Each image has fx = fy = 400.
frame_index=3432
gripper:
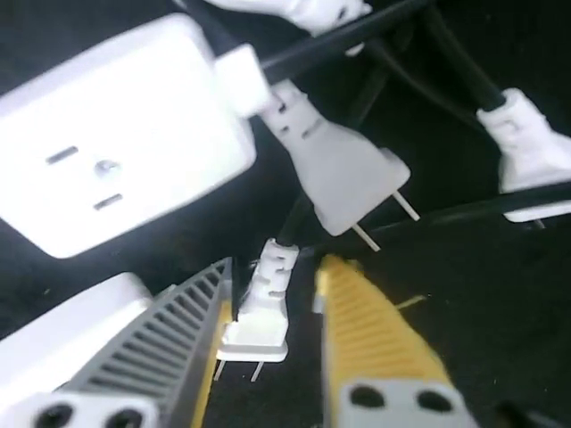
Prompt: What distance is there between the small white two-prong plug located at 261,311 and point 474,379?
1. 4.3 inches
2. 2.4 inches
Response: 1

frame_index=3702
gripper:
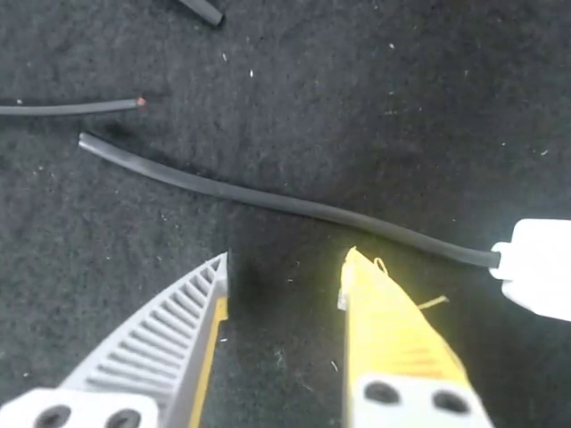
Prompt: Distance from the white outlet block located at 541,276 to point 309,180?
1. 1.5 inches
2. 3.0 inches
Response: 2

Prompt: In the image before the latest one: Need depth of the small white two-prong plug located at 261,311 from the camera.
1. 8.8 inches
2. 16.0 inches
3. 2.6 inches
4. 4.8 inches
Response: 4

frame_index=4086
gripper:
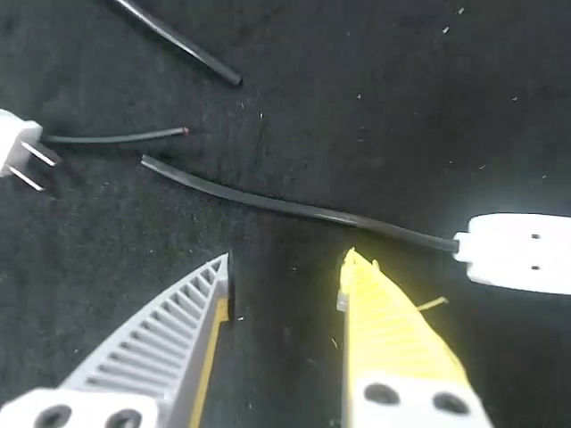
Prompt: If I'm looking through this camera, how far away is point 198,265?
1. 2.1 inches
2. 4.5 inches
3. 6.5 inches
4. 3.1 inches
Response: 3

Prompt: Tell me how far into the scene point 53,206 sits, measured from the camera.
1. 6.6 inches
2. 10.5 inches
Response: 1

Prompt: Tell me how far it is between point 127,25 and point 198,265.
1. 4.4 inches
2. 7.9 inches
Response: 1

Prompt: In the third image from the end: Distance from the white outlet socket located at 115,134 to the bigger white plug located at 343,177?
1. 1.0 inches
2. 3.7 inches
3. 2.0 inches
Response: 3

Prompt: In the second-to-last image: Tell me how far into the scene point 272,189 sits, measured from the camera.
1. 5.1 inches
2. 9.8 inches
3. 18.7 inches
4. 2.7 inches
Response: 1

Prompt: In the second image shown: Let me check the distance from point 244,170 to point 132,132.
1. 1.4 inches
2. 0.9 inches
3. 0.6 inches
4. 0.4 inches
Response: 1

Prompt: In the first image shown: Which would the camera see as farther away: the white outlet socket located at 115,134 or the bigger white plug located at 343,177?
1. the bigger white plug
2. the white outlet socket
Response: 1

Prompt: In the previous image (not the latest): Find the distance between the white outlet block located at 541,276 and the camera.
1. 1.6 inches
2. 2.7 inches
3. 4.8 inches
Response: 3

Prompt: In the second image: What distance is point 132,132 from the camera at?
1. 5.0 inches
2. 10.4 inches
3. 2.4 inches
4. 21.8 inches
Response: 1

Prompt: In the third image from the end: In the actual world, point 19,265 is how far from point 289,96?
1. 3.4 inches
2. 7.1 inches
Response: 1

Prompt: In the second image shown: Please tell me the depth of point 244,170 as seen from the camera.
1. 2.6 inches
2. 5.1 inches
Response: 2

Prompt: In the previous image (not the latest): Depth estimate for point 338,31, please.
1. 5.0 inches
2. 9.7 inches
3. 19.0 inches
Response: 1

